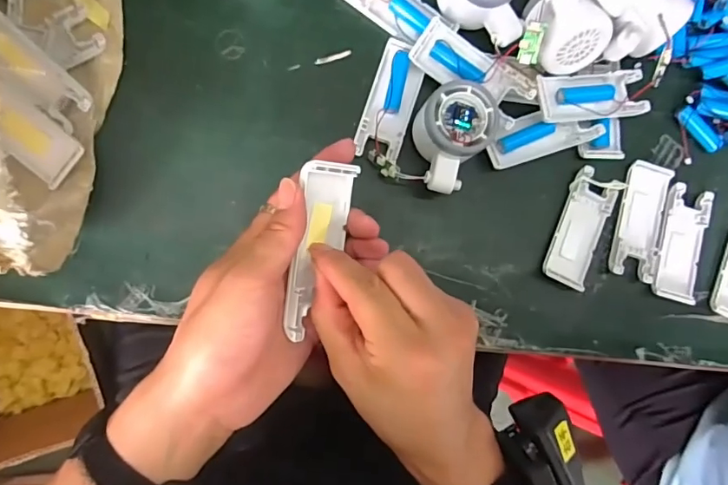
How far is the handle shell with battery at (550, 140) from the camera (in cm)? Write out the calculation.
Opposite edges: (490, 161), (603, 125)
Real span ≈ 10.2 cm
Apparent span = √((603 - 490)² + (161 - 125)²) = 119 px
Focal length ≈ 500 px
Depth = focal length · real span / apparent span = 500 · 10.2 / 119 = 42.9 cm
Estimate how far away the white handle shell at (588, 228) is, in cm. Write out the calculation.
Opposite edges: (593, 168), (550, 278)
Real span ≈ 10.3 cm
Apparent span = √((593 - 550)² + (278 - 168)²) = 118 px
Depth = focal length · real span / apparent span = 500 · 10.3 / 118 = 43.6 cm
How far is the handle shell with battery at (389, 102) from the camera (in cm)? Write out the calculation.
Opposite edges: (397, 39), (360, 156)
Real span ≈ 10.2 cm
Apparent span = √((397 - 360)² + (156 - 39)²) = 123 px
Depth = focal length · real span / apparent span = 500 · 10.2 / 123 = 41.5 cm
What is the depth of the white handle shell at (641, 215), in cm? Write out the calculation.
Opposite edges: (644, 160), (620, 274)
Real span ≈ 10.3 cm
Apparent span = √((644 - 620)² + (274 - 160)²) = 116 px
Depth = focal length · real span / apparent span = 500 · 10.3 / 116 = 44.4 cm
